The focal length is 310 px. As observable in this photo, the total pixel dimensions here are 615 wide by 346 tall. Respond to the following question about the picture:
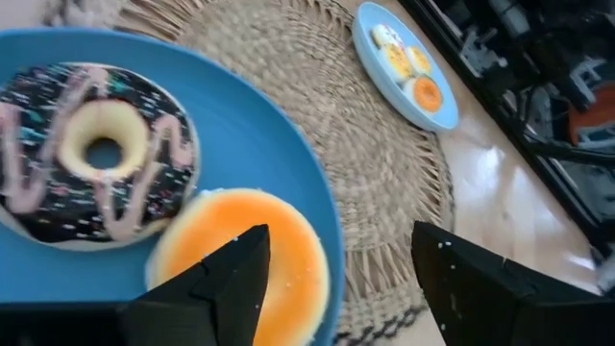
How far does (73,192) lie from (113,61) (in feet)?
0.23

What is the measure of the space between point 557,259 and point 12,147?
614 millimetres

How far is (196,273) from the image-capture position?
0.07 m

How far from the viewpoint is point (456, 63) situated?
1.770 feet

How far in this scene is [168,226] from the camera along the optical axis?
138mm

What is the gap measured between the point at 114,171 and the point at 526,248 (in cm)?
48.2

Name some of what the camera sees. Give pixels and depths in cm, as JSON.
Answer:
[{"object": "chocolate donut", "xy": [96, 153], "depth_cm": 13.7}, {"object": "orange donut", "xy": [292, 263], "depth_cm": 14.5}]

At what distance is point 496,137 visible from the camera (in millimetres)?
528

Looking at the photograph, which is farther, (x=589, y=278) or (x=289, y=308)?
(x=589, y=278)

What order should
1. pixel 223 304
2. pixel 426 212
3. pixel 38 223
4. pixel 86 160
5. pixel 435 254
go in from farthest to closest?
1. pixel 426 212
2. pixel 86 160
3. pixel 38 223
4. pixel 435 254
5. pixel 223 304

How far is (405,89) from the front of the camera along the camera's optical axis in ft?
1.13

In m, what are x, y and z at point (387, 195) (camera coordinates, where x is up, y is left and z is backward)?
(-0.017, -0.069, -0.278)

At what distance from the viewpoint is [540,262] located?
42.4 centimetres

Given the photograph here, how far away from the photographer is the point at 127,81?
0.454ft

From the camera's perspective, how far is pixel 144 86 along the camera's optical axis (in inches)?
5.62

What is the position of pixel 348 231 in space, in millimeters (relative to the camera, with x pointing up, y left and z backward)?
(-41, -29, -233)

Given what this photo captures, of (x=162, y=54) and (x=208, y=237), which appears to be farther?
(x=162, y=54)

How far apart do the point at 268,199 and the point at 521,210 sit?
0.46 m
